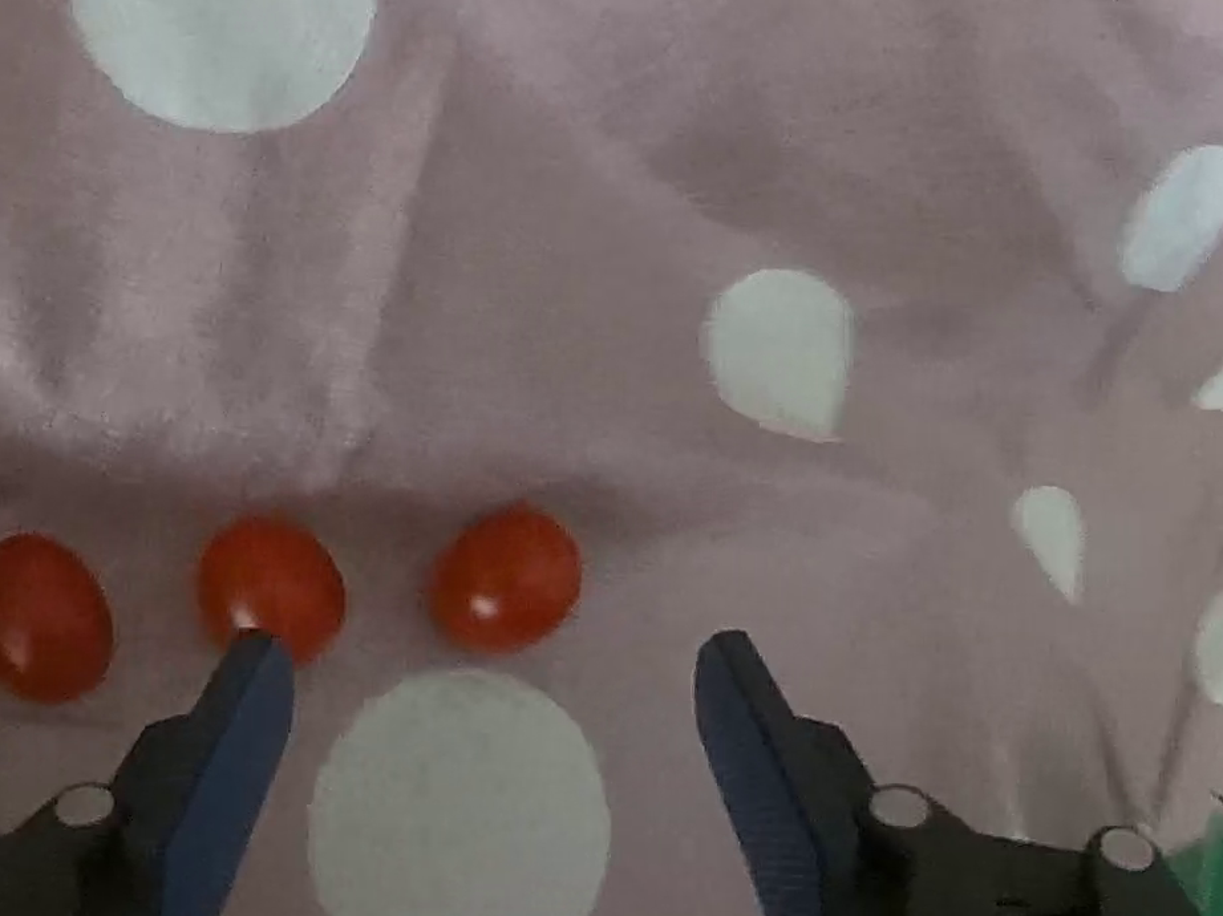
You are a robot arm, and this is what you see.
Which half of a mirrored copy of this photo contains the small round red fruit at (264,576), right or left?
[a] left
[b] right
b

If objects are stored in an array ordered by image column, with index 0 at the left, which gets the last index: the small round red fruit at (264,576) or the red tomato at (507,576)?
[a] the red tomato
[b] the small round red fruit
a

